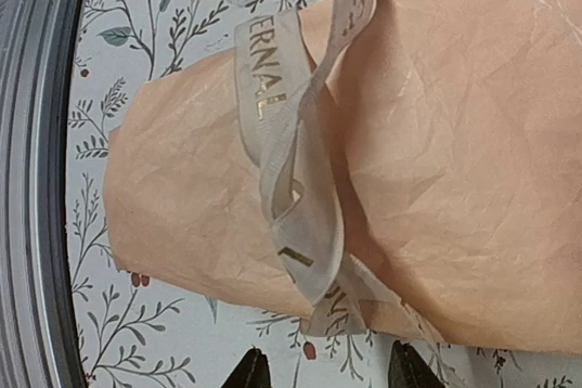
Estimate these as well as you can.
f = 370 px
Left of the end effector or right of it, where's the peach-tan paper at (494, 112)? right
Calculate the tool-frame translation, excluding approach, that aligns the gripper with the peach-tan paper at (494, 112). right by 1.9 inches, up by 2.4 inches
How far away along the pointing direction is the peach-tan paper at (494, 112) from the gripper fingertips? 1.3 inches
